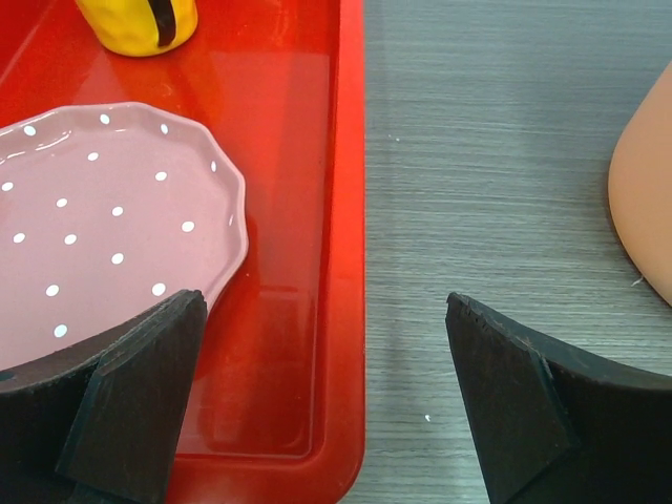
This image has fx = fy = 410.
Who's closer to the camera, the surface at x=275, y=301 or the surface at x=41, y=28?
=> surface at x=275, y=301
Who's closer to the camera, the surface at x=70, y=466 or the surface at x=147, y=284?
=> surface at x=70, y=466
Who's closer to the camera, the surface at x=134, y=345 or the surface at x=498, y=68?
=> surface at x=134, y=345
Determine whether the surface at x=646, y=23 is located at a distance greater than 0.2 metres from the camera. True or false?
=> True
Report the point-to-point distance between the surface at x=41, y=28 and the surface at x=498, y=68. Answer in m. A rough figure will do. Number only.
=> 0.39
